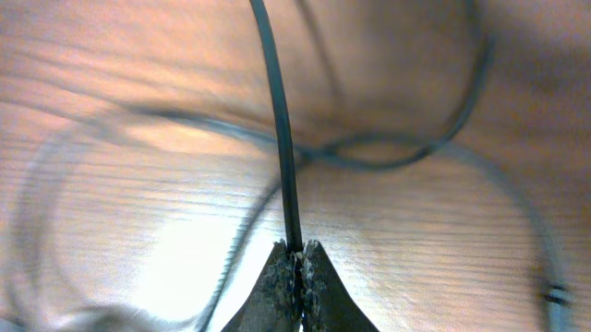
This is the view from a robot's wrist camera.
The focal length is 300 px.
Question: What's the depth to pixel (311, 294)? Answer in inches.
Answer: 2.6 inches.

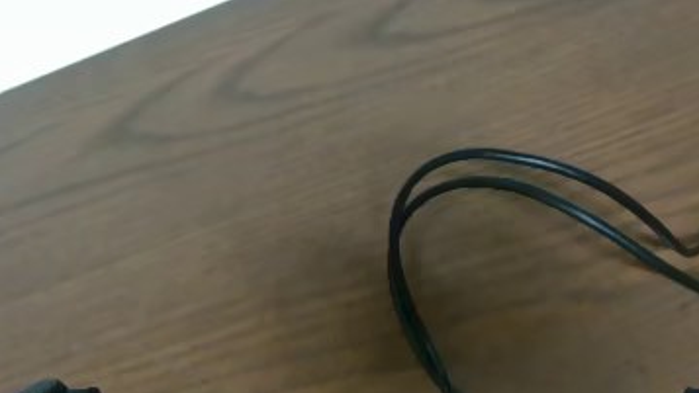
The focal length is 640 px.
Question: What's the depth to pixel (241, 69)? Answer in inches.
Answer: 18.7 inches.

